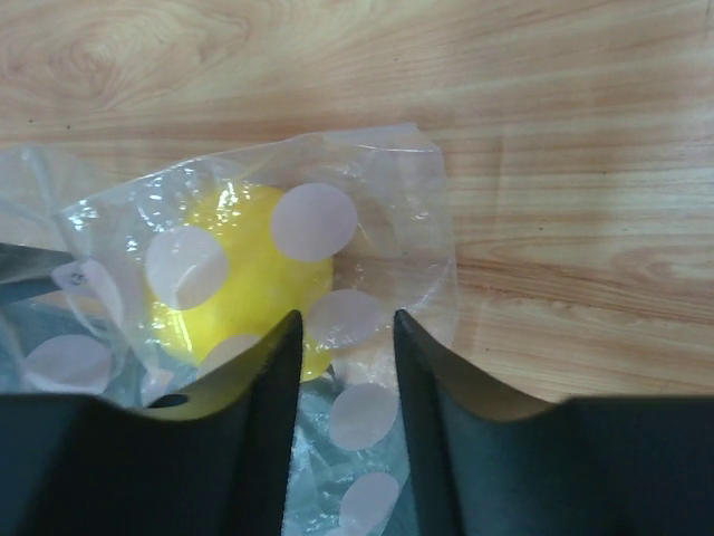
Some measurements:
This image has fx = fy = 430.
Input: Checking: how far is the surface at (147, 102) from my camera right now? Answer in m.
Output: about 0.223 m
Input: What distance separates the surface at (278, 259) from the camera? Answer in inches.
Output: about 5.8 in
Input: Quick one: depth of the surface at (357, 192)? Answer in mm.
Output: about 173 mm
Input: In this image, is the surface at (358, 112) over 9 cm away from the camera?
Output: yes
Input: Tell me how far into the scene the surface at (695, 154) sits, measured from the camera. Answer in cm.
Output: about 12.4 cm
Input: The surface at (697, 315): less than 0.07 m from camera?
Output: no
